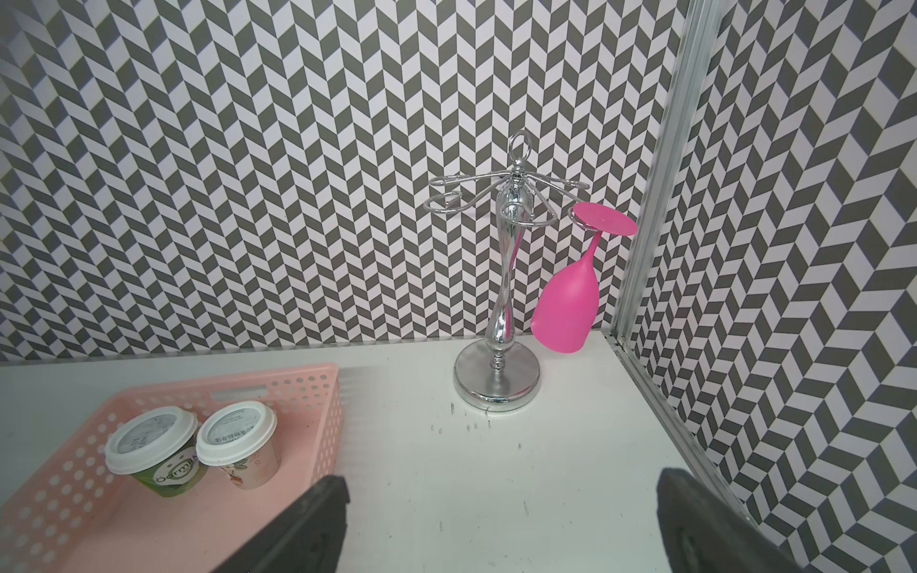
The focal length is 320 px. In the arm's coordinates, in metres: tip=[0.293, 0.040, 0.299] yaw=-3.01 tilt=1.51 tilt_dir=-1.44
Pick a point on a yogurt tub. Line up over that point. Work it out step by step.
Yogurt tub: pixel (237, 446)
Spot straight below the gripper: below the image
Gap right in the image ≈ -0.260 m
Gap up in the image ≈ 0.163 m
Image right, in the arm's axes = (cos(yaw), sin(yaw)) = (cos(-3.01), sin(-3.01)) = (-0.991, -0.131)
Image up, in the arm's axes = (-sin(yaw), cos(yaw)) = (0.131, -0.991)
Move = gap right × image right + gap up × image up = -0.260 × (-0.991, -0.131) + 0.163 × (0.131, -0.991) = (0.279, -0.127) m
Goal = tip + move = (0.293, 0.040) + (0.279, -0.127) = (0.572, -0.087) m
Length of the move = √(0.279² + (-0.127)²) = 0.307 m
Lined up before the move (within 0.02 m)? 0.307 ≥ 0.02, so no
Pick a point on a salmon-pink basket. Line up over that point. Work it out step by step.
Salmon-pink basket: pixel (167, 532)
Spot straight below the gripper: below the image
Gap right in the image ≈ -0.329 m
Gap up in the image ≈ 0.119 m
Image right, in the arm's axes = (cos(yaw), sin(yaw)) = (cos(-3.01), sin(-3.01)) = (-0.991, -0.131)
Image up, in the arm's axes = (-sin(yaw), cos(yaw)) = (0.131, -0.991)
Move = gap right × image right + gap up × image up = -0.329 × (-0.991, -0.131) + 0.119 × (0.131, -0.991) = (0.342, -0.075) m
Goal = tip + move = (0.293, 0.040) + (0.342, -0.075) = (0.635, -0.035) m
Length of the move = √(0.342² + (-0.075)²) = 0.350 m
Lined up before the move (within 0.02 m)? 0.350 ≥ 0.02, so no
